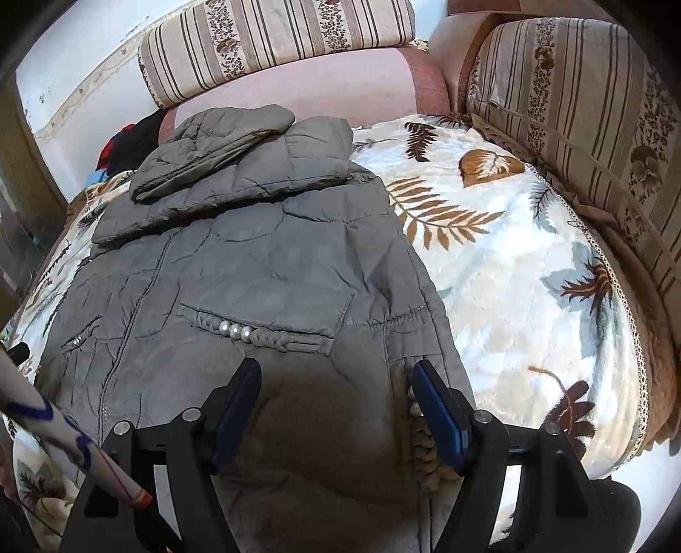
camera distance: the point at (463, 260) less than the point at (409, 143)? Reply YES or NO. YES
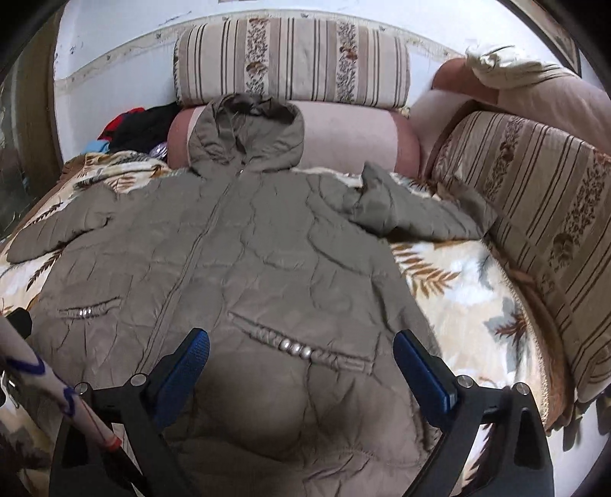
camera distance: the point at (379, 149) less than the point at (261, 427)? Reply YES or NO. NO
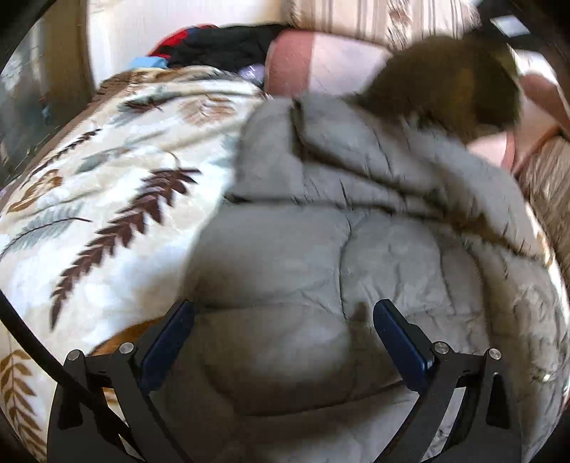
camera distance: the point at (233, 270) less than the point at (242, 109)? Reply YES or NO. YES
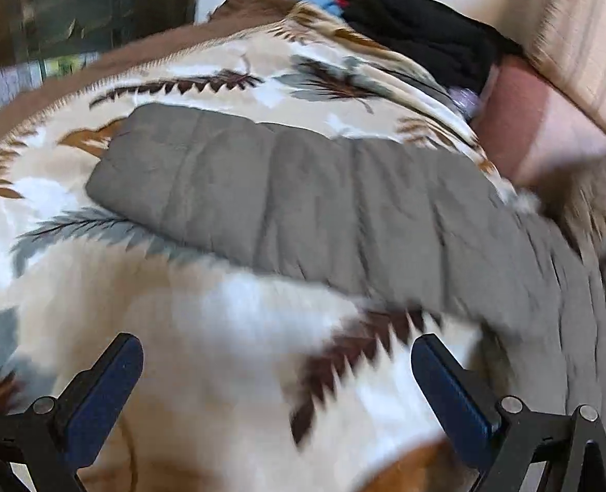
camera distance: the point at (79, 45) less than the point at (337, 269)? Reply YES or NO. NO
